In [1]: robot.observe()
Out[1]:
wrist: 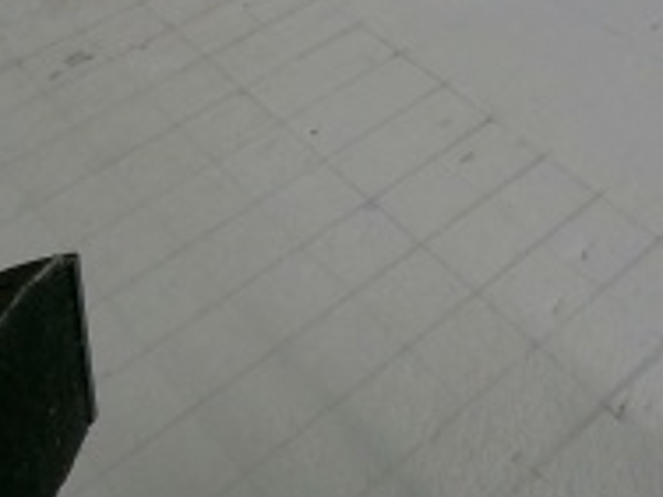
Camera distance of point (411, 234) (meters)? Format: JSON {"answer_m": 0.200}
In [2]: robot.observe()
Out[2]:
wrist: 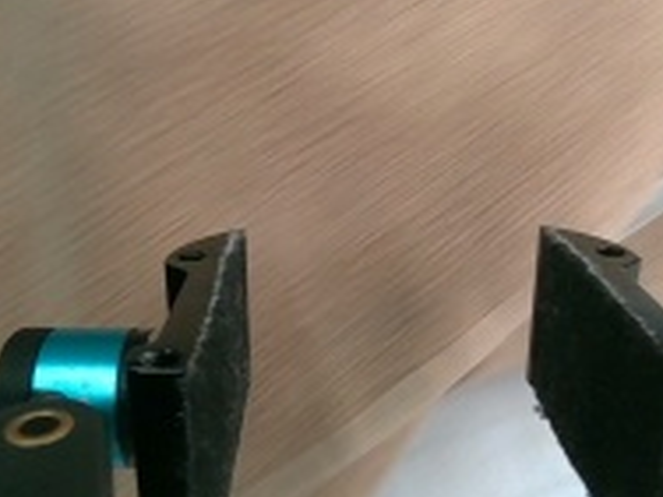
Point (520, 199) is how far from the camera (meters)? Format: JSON {"answer_m": 0.192}
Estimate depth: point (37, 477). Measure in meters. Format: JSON {"answer_m": 0.061}
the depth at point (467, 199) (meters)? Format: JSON {"answer_m": 0.190}
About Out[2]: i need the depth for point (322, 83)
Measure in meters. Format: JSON {"answer_m": 0.202}
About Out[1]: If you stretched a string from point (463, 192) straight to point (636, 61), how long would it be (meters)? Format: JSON {"answer_m": 0.080}
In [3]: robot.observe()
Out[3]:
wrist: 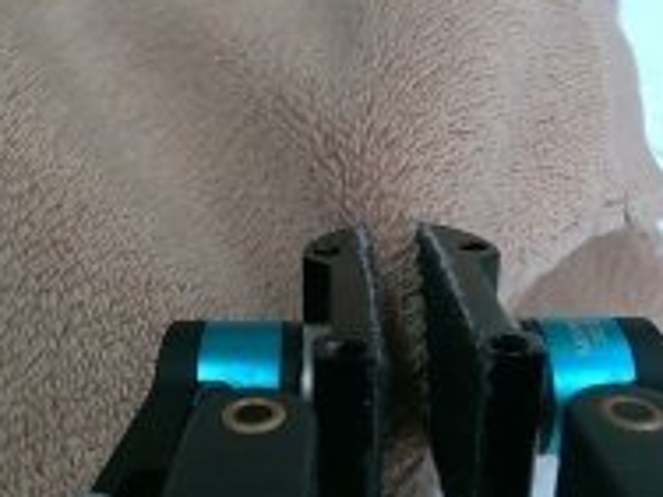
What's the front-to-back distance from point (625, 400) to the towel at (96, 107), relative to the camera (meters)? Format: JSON {"answer_m": 0.097}
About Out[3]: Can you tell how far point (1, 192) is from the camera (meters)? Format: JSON {"answer_m": 0.146}
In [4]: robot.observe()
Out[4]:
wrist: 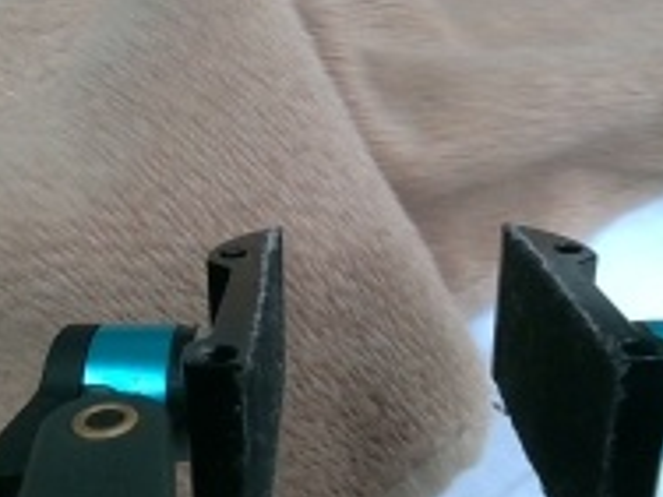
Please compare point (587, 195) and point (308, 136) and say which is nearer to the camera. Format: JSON {"answer": "point (308, 136)"}
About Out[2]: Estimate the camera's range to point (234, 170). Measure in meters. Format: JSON {"answer_m": 0.189}
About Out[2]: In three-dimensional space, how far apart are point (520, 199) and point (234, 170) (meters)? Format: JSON {"answer_m": 0.071}
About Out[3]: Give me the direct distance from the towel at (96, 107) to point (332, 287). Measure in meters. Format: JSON {"answer_m": 0.099}
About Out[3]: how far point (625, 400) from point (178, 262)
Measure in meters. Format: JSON {"answer_m": 0.092}
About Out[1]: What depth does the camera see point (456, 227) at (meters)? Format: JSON {"answer_m": 0.202}
